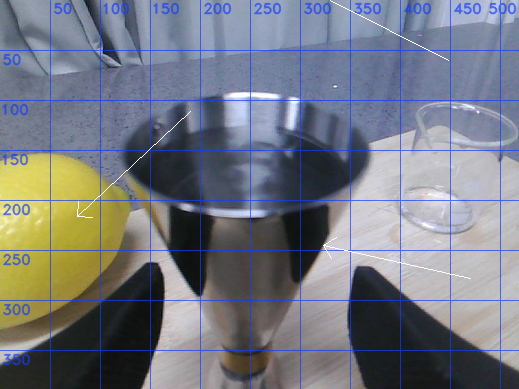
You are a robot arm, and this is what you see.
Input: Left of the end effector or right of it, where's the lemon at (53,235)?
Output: My answer: left.
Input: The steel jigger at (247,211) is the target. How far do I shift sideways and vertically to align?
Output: Shift it 0.2 centimetres to the left and 4.6 centimetres up.
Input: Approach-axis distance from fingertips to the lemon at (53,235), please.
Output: 3.8 centimetres.
